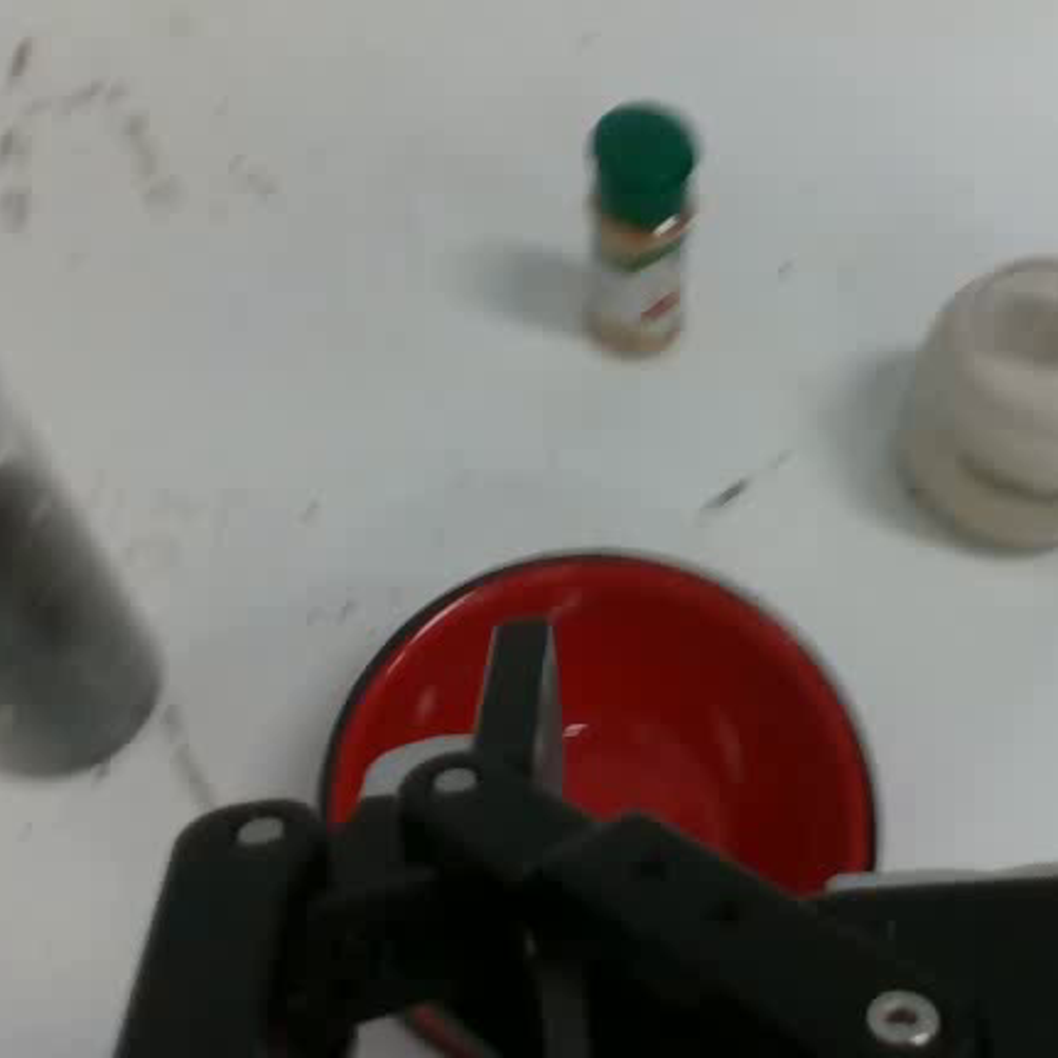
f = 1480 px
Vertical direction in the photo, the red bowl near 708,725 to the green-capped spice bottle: up.
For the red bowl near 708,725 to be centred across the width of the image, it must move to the left.
